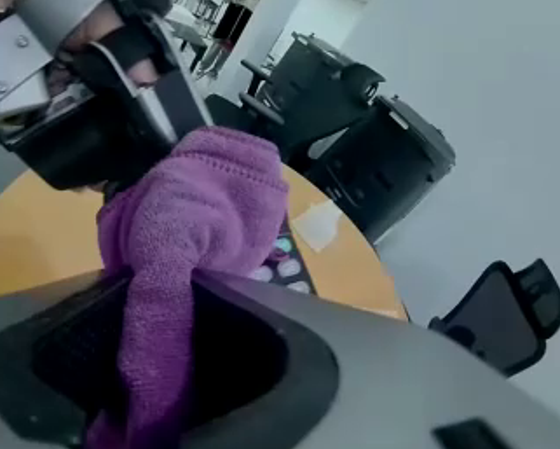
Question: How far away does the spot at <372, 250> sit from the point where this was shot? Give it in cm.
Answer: 88.6

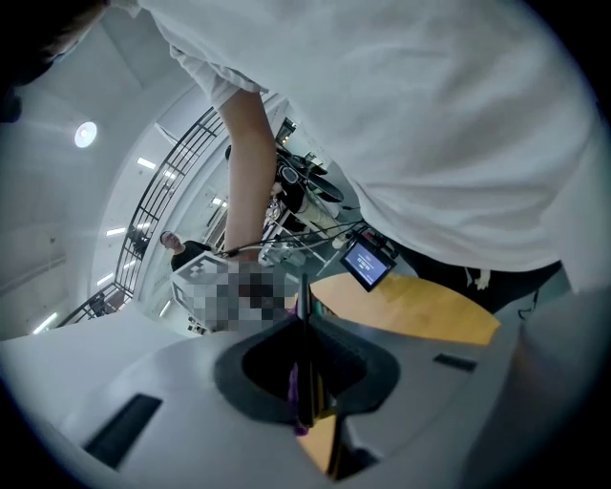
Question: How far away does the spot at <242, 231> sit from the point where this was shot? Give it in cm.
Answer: 26.2

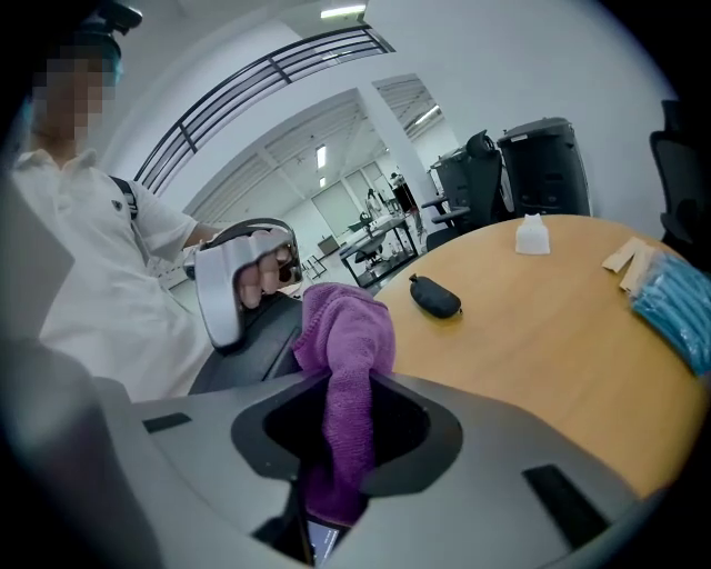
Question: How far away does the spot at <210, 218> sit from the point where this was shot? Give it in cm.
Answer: 252.2

